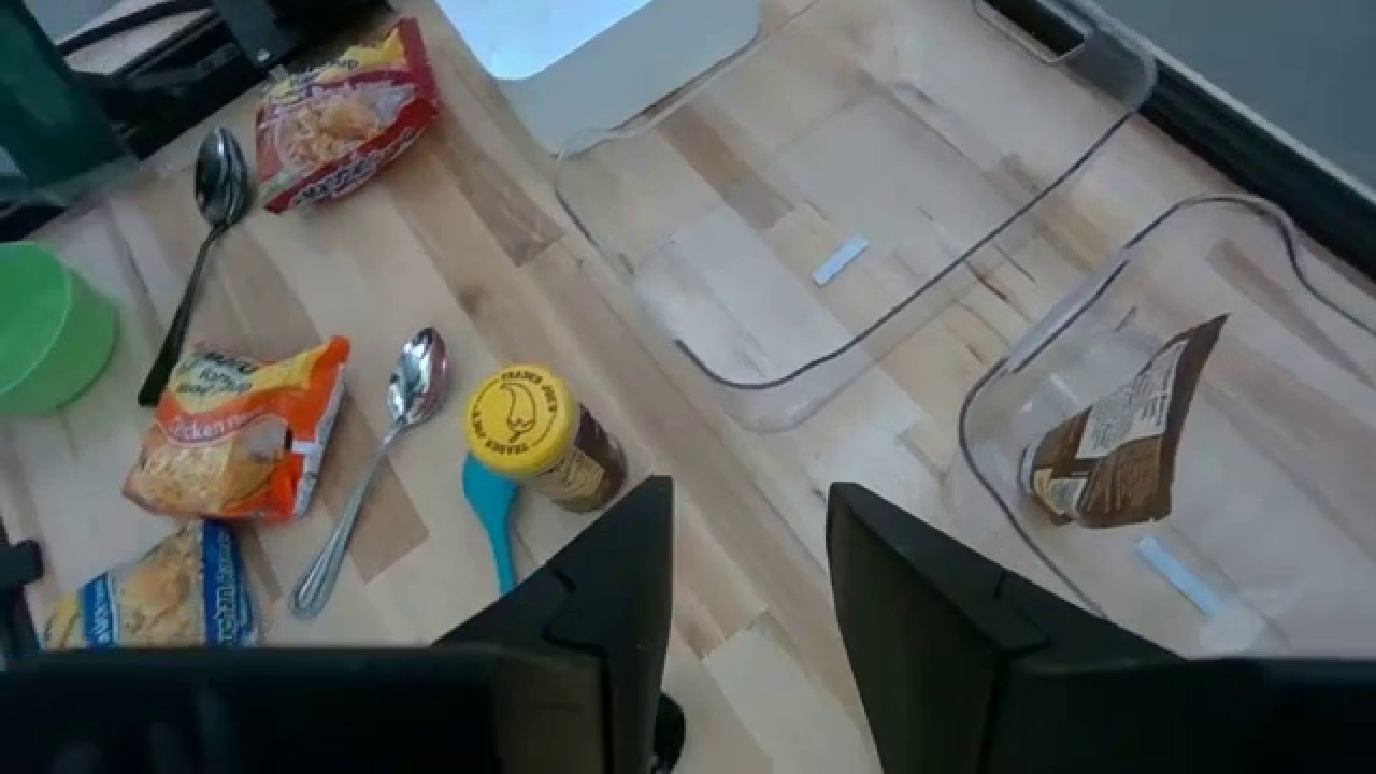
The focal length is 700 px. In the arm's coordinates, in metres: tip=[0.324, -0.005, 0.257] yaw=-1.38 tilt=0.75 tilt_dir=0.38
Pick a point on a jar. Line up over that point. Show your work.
Jar: pixel (542, 443)
Spot straight below the gripper: (798, 620)
Offset right in the image ≈ -0.101 m
Offset up in the image ≈ 0.064 m
Image right, in the arm's axes = (cos(yaw), sin(yaw)) = (cos(-1.38), sin(-1.38)) = (0.190, -0.982)
Image up, in the arm's axes = (-sin(yaw), cos(yaw)) = (0.982, 0.190)
Move = offset right × image right + offset up × image up = -0.101 × (0.190, -0.982) + 0.064 × (0.982, 0.190) = (0.044, 0.111) m
Target = tip + move = (0.324, -0.005) + (0.044, 0.111) = (0.368, 0.106) m
Length of the move = √(0.044² + 0.111²) = 0.119 m
Lined up already (within 0.02 m)? 0.119 ≥ 0.02, so no
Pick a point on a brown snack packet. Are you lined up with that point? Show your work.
Brown snack packet: pixel (1097, 474)
Spot straight below the gripper: (798, 620)
Offset right in the image ≈ 0.128 m
Offset up in the image ≈ 0.053 m
Image right, in the arm's axes = (cos(yaw), sin(yaw)) = (cos(-1.38), sin(-1.38)) = (0.190, -0.982)
Image up, in the arm's axes = (-sin(yaw), cos(yaw)) = (0.982, 0.190)
Move = offset right × image right + offset up × image up = 0.128 × (0.190, -0.982) + 0.053 × (0.982, 0.190) = (0.076, -0.116) m
Target = tip + move = (0.324, -0.005) + (0.076, -0.116) = (0.400, -0.121) m
Length of the move = √(0.076² + (-0.116)²) = 0.139 m
Lined up (within 0.02 m)? 0.139 ≥ 0.02, so no
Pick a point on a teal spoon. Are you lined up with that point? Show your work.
Teal spoon: pixel (489, 493)
Spot straight below the gripper: (798, 620)
Offset right in the image ≈ -0.168 m
Offset up in the image ≈ 0.067 m
Image right, in the arm's axes = (cos(yaw), sin(yaw)) = (cos(-1.38), sin(-1.38)) = (0.190, -0.982)
Image up, in the arm's axes = (-sin(yaw), cos(yaw)) = (0.982, 0.190)
Move = offset right × image right + offset up × image up = -0.168 × (0.190, -0.982) + 0.067 × (0.982, 0.190) = (0.034, 0.178) m
Target = tip + move = (0.324, -0.005) + (0.034, 0.178) = (0.358, 0.173) m
Length of the move = √(0.034² + 0.178²) = 0.181 m
Lined up (within 0.02 m)? 0.181 ≥ 0.02, so no
